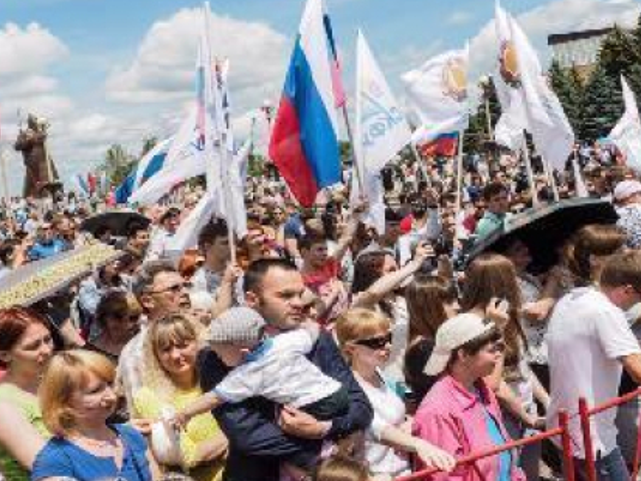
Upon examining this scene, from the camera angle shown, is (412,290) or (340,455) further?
(412,290)

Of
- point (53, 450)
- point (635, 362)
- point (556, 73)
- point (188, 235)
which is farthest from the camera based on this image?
point (556, 73)

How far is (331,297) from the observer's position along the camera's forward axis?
7.07 m

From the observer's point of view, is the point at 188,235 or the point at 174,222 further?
the point at 174,222

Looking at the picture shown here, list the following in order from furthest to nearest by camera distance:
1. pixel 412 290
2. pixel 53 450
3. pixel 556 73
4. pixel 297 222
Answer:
pixel 556 73 → pixel 297 222 → pixel 412 290 → pixel 53 450

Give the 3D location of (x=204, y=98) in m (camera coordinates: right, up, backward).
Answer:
(-1.10, 1.36, -8.69)

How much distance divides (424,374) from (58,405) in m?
2.08

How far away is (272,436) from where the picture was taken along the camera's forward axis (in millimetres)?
3730

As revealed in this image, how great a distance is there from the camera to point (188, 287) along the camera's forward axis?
6816 millimetres

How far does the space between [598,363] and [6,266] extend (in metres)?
8.56

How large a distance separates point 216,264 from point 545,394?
3.65 metres

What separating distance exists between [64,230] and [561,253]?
9229 mm

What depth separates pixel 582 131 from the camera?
5533cm

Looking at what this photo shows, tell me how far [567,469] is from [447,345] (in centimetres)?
77

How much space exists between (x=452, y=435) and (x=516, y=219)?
2041mm

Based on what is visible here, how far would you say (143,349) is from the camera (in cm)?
443

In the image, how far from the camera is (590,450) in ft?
12.7

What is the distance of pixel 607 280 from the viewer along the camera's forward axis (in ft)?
14.2

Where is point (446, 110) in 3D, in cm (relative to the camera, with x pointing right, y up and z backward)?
(159, 165, -1129)

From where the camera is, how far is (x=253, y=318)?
3.94 meters

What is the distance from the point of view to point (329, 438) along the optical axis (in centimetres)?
383

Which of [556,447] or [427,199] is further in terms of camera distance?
[427,199]

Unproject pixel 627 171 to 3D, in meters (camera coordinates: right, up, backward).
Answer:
(4.52, 1.01, -12.86)
